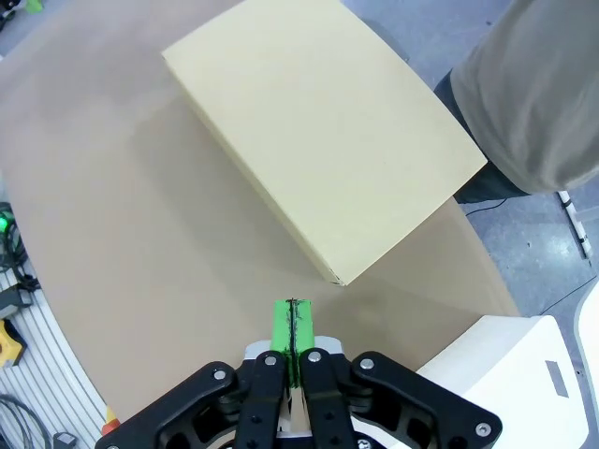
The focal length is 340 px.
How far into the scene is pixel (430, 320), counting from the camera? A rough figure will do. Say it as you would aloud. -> Forty-three centimetres.
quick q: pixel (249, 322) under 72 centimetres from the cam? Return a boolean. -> True
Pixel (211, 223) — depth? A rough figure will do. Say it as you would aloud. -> Forty-four centimetres.
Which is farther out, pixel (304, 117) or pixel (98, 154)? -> Pixel (98, 154).
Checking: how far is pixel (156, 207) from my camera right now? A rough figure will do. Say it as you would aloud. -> Forty-four centimetres.
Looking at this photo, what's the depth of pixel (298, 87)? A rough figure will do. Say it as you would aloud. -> Thirty-three centimetres.
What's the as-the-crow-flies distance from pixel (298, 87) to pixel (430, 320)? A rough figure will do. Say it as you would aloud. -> Thirty-four centimetres.
